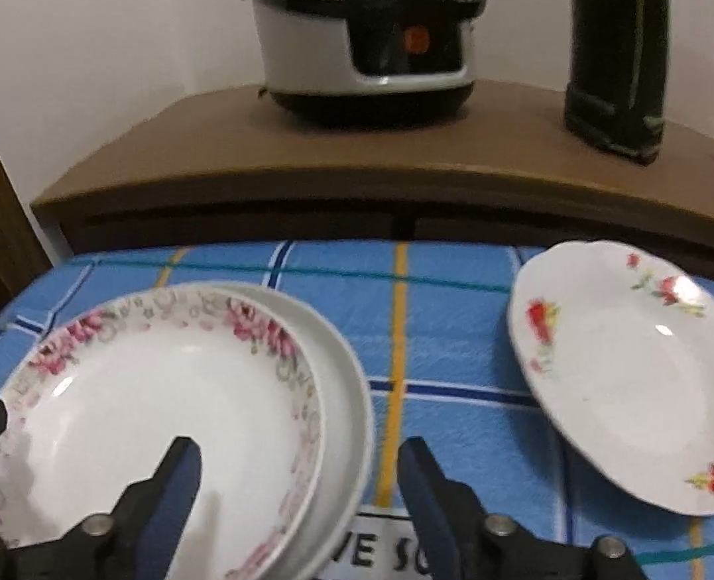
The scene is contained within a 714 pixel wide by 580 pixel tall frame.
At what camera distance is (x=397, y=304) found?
22.9 centimetres

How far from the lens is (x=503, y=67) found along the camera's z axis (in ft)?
1.810

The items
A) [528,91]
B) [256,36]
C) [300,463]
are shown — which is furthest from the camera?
[256,36]

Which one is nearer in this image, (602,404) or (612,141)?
(602,404)

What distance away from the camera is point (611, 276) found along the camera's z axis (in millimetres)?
221

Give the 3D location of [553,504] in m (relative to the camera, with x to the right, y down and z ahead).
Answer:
(0.086, 0.084, 0.138)

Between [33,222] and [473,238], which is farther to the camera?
[33,222]

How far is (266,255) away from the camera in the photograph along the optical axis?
0.889 feet

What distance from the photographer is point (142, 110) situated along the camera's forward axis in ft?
1.636

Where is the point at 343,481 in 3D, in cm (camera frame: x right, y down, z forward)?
(-0.4, 7.3, 14.5)

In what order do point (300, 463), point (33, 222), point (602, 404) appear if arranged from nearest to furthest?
point (300, 463), point (602, 404), point (33, 222)

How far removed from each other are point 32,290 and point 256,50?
1.687ft

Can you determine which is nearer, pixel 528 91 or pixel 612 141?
pixel 612 141

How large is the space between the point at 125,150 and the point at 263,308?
1.143 ft

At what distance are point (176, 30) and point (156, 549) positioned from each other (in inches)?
28.99

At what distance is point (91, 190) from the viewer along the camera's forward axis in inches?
12.29

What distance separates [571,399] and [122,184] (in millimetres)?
364

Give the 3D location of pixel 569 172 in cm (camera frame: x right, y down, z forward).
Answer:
(16.6, -9.4, 27.5)

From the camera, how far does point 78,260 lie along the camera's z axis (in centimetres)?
29.1

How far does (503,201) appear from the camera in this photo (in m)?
0.278

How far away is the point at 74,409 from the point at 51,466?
0.034 metres

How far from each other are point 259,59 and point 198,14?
0.138 m

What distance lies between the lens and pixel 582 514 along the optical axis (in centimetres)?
13.2
